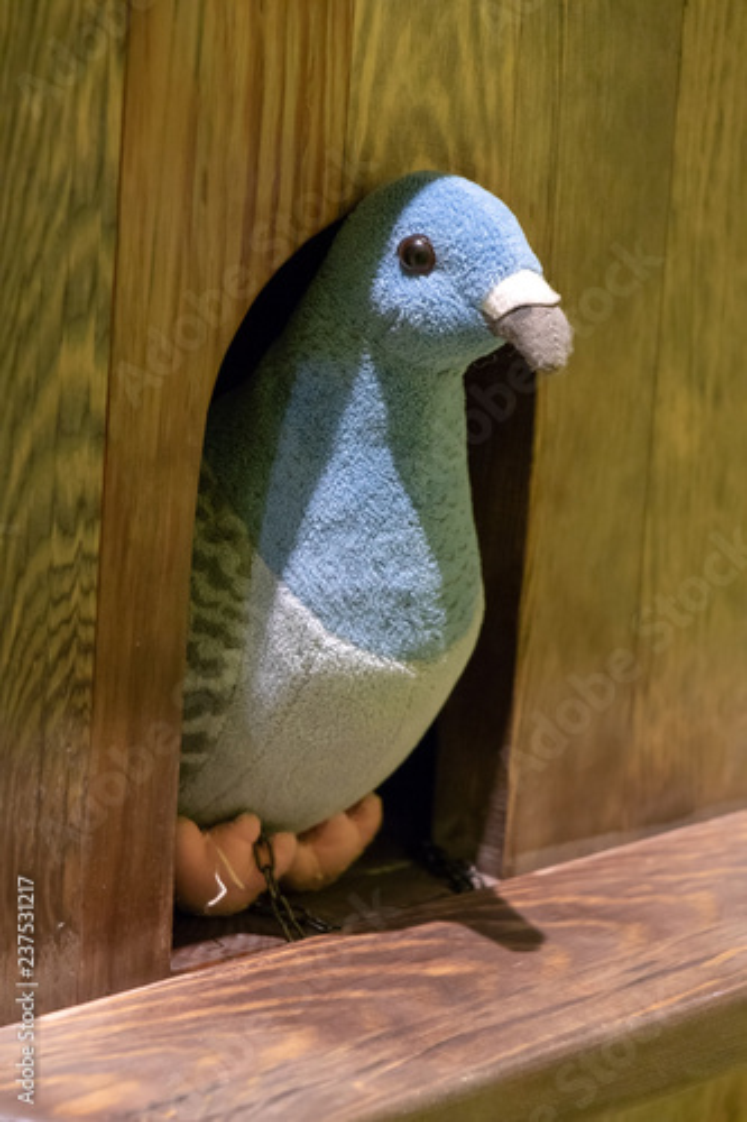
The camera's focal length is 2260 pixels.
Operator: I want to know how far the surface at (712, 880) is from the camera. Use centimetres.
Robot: It's roughly 86.3cm from the lens.
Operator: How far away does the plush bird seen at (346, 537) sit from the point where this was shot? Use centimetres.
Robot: I'd say 76.7cm.
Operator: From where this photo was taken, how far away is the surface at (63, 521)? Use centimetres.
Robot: That's 70.3cm.
